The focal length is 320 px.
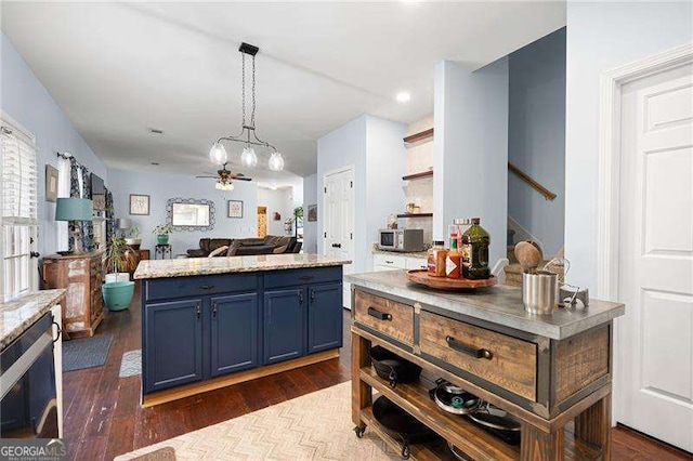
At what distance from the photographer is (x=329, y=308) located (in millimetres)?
2938

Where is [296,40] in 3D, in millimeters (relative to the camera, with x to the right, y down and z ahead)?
(-409, -1543, 2617)

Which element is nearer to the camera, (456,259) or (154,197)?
(456,259)

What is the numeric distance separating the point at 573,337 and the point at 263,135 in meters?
5.18

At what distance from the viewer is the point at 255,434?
6.21 ft

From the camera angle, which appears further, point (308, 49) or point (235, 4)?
point (308, 49)

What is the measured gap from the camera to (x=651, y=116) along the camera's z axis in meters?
1.80

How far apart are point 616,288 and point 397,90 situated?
2744 mm

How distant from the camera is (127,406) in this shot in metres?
2.18

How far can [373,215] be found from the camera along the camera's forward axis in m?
4.40

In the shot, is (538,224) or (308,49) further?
(538,224)

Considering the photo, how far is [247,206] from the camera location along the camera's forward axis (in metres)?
10.0

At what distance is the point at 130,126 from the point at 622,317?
6.00 meters

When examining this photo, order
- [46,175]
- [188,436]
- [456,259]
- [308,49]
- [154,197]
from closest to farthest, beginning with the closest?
[456,259] → [188,436] → [308,49] → [46,175] → [154,197]

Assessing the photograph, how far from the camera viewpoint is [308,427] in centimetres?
195

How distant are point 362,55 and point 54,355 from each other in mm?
2921

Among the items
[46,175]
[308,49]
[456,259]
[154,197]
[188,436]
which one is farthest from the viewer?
[154,197]

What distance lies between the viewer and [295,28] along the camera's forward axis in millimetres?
2461

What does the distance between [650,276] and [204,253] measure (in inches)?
335

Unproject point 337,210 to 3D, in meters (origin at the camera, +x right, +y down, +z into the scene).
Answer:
(-0.14, -0.31, 5.02)

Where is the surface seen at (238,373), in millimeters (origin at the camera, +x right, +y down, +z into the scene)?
(-840, 1118, 2512)

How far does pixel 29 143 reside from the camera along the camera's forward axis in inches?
115

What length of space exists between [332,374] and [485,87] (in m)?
3.11
